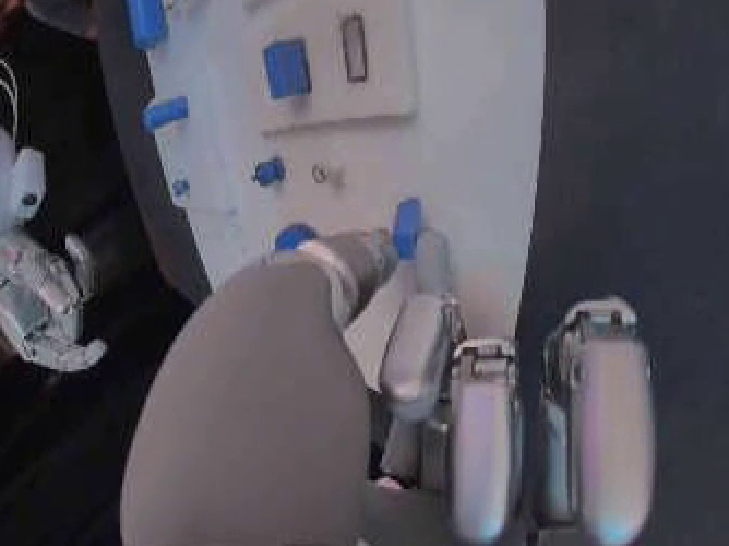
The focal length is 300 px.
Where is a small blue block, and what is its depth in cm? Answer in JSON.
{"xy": [287, 62], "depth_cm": 11.8}
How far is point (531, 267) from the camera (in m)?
0.121
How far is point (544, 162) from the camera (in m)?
0.098
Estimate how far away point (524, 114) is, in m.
0.094
